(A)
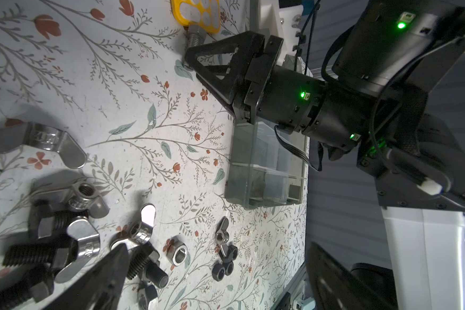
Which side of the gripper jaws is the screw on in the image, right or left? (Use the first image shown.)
left
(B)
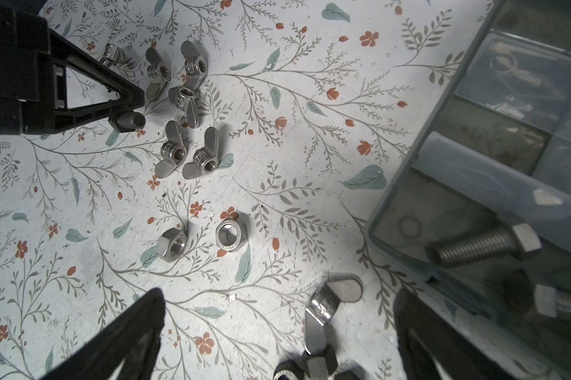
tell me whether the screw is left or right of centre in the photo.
right
